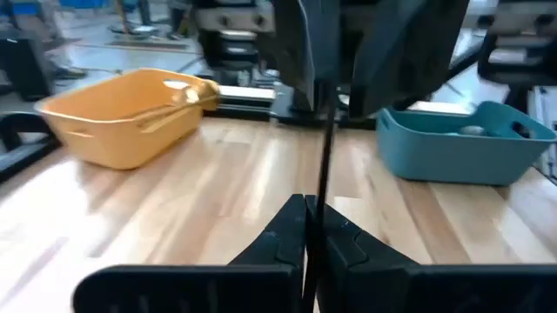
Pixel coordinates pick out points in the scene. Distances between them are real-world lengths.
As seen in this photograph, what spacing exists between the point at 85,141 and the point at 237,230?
0.23 meters

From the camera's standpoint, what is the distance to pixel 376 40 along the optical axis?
9.0cm

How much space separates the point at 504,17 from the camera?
11.9cm

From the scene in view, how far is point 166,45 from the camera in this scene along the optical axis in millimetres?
4594

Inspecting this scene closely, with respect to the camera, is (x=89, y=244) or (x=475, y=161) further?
(x=475, y=161)

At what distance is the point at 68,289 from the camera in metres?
0.24

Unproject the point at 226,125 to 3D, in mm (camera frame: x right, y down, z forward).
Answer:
(-97, -60, 513)

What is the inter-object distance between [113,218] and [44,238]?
0.06 meters

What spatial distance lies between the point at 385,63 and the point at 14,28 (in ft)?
14.98

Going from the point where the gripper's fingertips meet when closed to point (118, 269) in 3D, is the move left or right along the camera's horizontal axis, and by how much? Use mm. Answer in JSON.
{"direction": "left", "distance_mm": 30}

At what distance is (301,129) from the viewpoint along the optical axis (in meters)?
0.51

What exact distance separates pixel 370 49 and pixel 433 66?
0.05 m

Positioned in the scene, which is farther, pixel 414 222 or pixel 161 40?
pixel 161 40

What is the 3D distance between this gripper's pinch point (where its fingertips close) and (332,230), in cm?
3.6

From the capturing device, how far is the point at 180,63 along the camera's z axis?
12.144ft

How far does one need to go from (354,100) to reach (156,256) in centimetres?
25.6

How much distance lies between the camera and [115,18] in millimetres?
5035

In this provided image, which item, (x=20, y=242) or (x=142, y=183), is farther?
(x=142, y=183)

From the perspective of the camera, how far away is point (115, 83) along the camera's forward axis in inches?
18.14

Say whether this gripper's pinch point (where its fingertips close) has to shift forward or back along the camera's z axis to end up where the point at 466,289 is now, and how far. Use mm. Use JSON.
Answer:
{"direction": "back", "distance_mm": 74}

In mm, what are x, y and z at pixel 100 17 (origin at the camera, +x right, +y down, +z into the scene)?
(-3222, -2526, 4991)

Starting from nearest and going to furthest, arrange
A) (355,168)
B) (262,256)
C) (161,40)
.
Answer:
(262,256) → (355,168) → (161,40)

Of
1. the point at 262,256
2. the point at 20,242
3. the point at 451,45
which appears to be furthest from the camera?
the point at 20,242

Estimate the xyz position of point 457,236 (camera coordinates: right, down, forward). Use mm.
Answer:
(192, 85, 303)

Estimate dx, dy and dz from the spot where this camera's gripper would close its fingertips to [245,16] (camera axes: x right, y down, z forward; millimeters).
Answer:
(-28, -93, 35)

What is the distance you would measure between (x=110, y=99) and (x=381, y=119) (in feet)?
1.41

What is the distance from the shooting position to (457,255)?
0.927 feet
